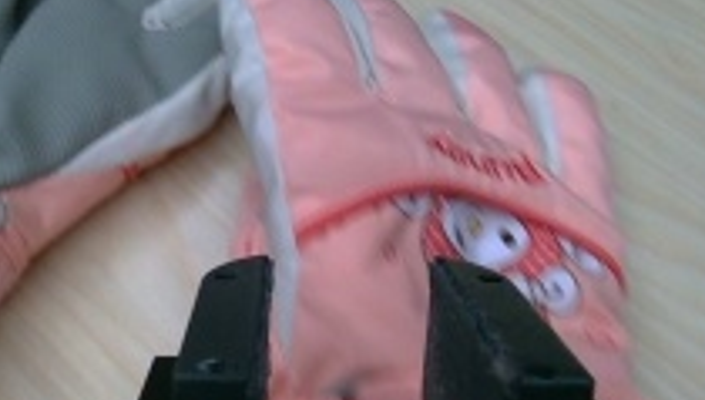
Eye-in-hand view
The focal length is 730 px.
**Question:** Report the depth value at point (x=95, y=226). Report lengths in cm. Round it. Don't use digits.
**Answer:** Twenty centimetres.

**Question:** Report the depth value at point (x=135, y=381). Report lengths in cm. Round it. Don't use digits.
**Answer:** Eighteen centimetres.

**Question:** Report the depth value at point (x=652, y=284). Report lengths in cm. Round it. Don't use digits.
**Answer:** Twenty-one centimetres.

**Question:** Report the depth value at point (x=250, y=381). Report lengths in cm. Round it. Don't use digits.
**Answer:** Seven centimetres.

**Question:** Report the depth value at point (x=579, y=122). Report lengths in cm. Round it. Don't use digits.
**Answer:** Twenty-two centimetres.

**Question:** Report the depth value at point (x=626, y=304). Report lengths in cm. Round it. Don't use digits.
**Answer:** Twenty-one centimetres.

